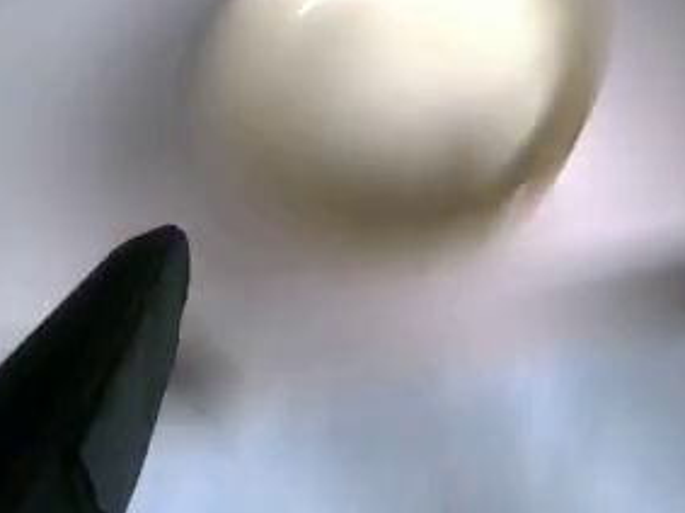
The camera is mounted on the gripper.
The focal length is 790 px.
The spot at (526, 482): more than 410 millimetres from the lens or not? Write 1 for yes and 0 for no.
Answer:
1
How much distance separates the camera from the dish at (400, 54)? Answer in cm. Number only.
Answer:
32.2
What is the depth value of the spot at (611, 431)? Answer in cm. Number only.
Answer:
62.0
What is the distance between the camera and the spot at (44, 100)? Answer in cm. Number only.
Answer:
36.6
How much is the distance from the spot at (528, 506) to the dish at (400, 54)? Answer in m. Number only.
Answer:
0.440
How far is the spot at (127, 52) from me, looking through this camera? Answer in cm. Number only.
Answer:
35.9
